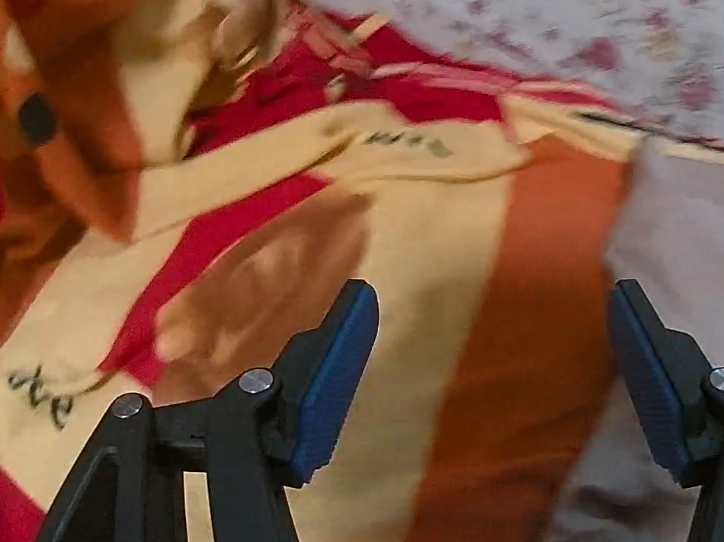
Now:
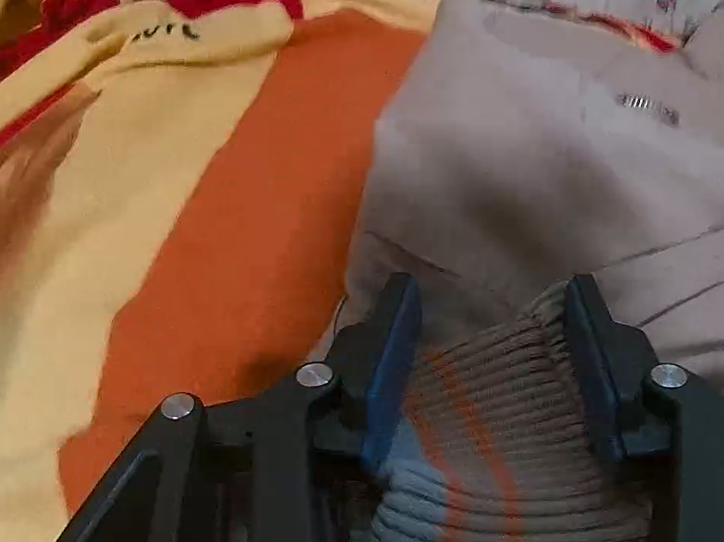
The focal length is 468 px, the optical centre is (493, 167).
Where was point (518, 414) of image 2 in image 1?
hidden
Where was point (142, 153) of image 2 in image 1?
[430, 259]
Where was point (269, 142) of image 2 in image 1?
[529, 256]
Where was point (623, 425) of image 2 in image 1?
on the gripper
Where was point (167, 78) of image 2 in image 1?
[429, 192]
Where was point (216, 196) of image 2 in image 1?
[501, 298]
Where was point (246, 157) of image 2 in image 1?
[515, 268]
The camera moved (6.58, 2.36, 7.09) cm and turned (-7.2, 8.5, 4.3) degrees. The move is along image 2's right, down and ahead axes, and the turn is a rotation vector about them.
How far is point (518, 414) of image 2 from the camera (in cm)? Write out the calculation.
In image 1: hidden, so can't triangulate
Estimated depth ~ 9.5 cm
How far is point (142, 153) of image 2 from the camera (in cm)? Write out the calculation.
In image 1: (430, 259)
Lens distortion: too large to triangulate
Estimated depth ~ 12.9 cm
